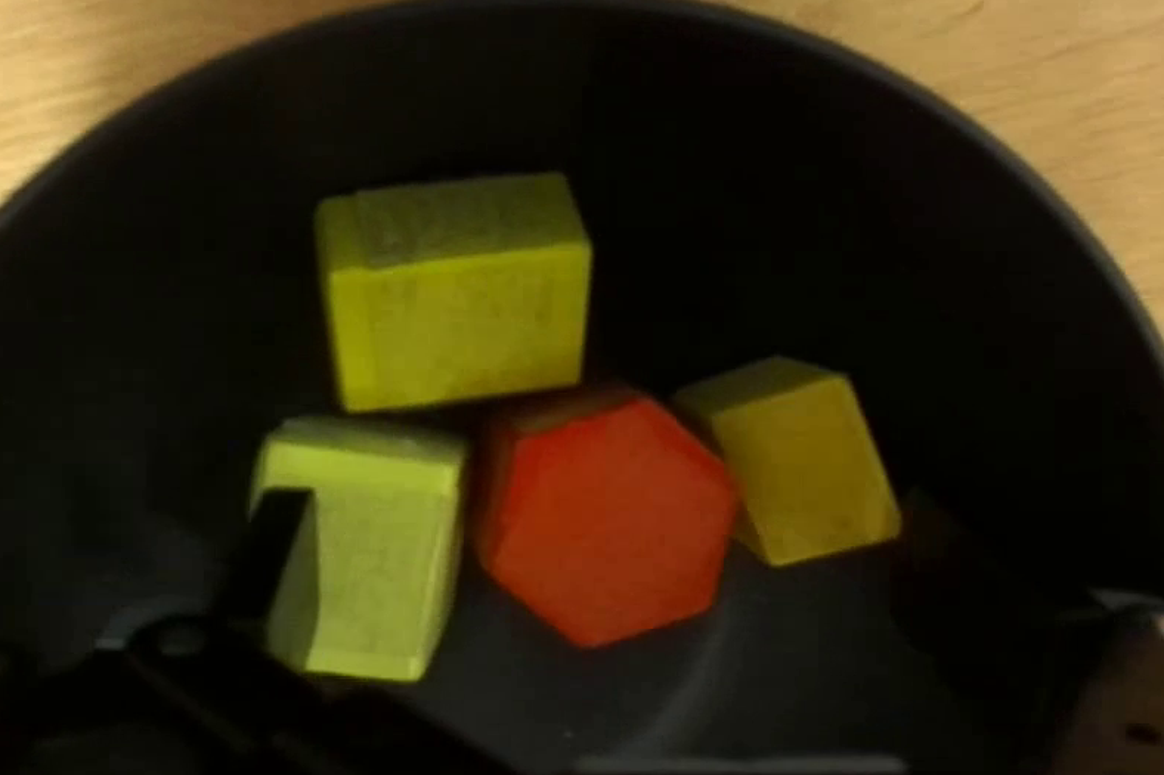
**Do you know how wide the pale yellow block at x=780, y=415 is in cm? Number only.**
2.0

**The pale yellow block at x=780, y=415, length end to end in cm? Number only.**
3.1

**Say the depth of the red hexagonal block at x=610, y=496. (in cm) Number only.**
15.7

